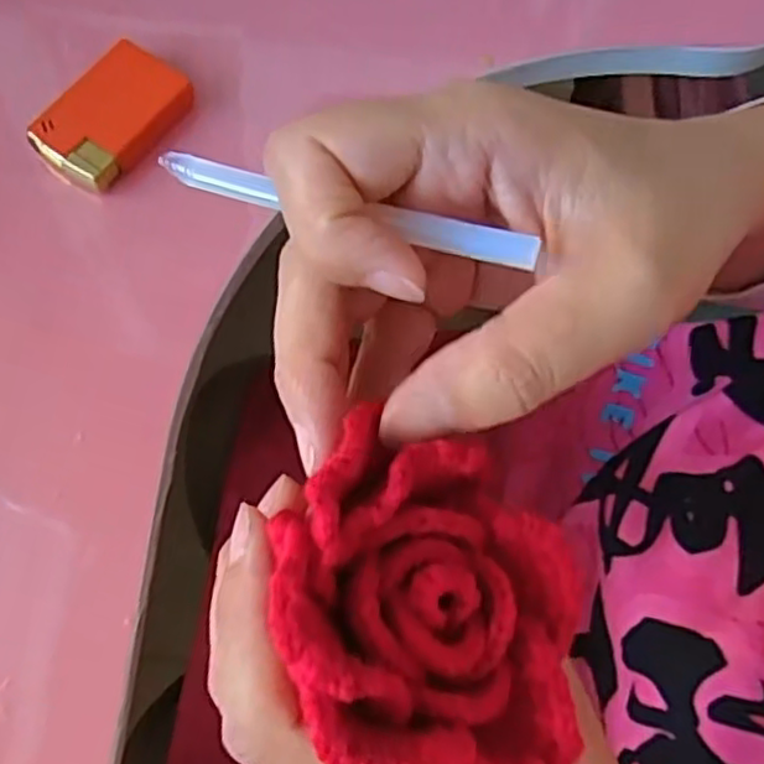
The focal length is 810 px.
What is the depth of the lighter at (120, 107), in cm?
31.3
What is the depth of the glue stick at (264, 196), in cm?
18.4
